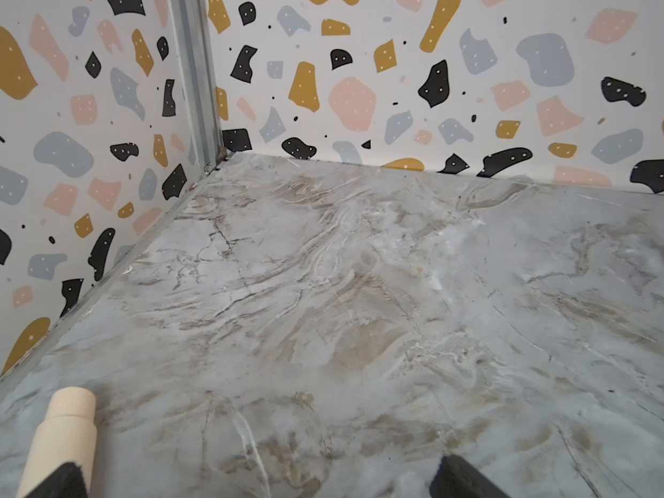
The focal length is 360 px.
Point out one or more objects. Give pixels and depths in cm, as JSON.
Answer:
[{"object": "cream cylinder", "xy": [69, 436], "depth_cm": 15.7}]

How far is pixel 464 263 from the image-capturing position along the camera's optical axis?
13.04 inches

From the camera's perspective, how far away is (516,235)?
14.43 inches

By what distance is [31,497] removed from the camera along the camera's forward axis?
0.212 feet

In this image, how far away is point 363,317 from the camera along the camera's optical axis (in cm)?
27.5

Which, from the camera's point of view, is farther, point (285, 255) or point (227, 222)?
point (227, 222)

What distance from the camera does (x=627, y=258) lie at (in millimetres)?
347

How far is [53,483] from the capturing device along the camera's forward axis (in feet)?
0.224

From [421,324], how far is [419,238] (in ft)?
0.334

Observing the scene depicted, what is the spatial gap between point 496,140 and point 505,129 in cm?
1.4

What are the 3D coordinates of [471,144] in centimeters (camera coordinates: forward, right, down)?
(48.0, 15.7, -11.3)

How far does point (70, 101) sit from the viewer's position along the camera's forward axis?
0.296 metres

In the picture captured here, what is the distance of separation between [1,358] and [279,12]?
1.440ft

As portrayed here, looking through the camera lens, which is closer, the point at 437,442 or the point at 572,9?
the point at 437,442

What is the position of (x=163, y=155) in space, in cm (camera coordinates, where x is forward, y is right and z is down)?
(43.9, -21.7, -11.2)

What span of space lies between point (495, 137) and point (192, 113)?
1.244 ft

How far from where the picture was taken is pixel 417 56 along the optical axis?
43.8 cm
